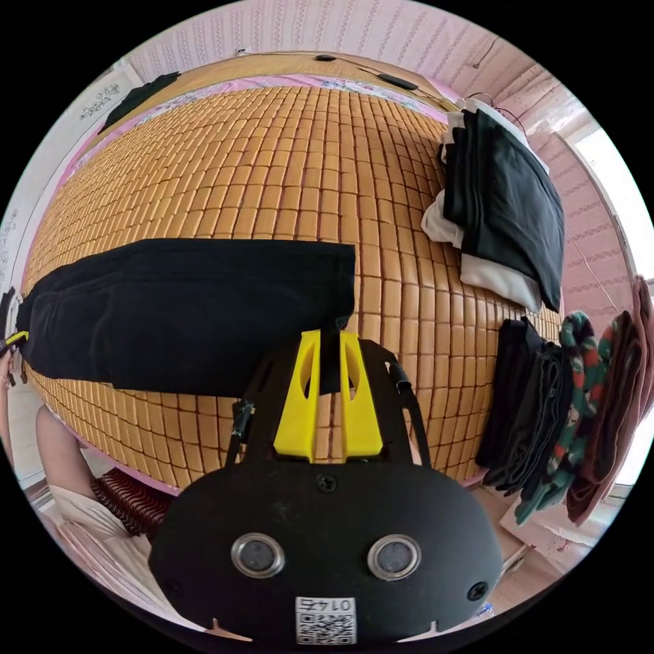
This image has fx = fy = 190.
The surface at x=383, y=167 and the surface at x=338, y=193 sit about 4 inches from each other.
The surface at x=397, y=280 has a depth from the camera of 7 inches.
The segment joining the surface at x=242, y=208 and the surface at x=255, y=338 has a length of 6 inches.
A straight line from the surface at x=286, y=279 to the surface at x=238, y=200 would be 5 inches long.
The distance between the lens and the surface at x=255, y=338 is 6 inches.
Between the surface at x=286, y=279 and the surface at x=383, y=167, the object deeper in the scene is the surface at x=383, y=167.
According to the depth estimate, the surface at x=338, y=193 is 7 inches from the camera.
